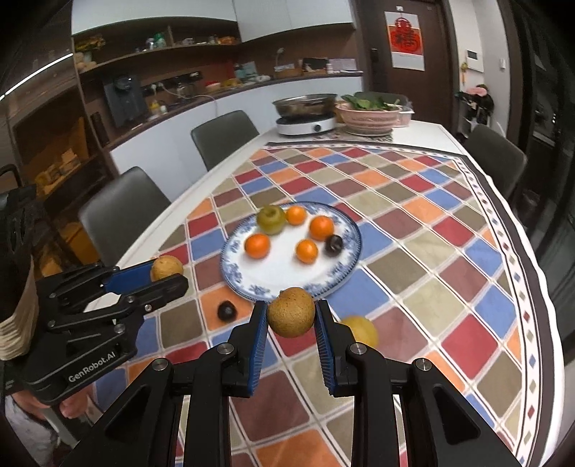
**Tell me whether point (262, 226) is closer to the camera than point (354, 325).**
Nope

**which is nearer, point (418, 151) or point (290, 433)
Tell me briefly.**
Going with point (290, 433).

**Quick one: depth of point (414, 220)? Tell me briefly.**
The depth is 0.342 m.

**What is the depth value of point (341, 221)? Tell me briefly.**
It's about 0.352 m away.

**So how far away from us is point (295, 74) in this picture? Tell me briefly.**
About 1.548 m from the camera.

